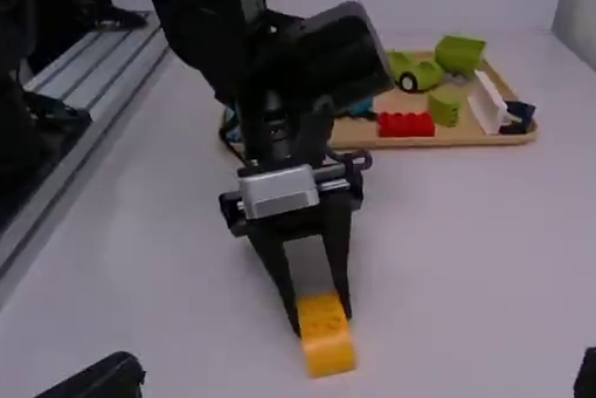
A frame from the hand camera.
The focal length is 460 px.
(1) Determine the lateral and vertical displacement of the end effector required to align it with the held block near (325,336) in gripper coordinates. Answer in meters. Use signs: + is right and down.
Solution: -0.024, 0.135
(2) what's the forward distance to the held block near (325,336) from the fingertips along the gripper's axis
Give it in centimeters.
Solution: 16.5
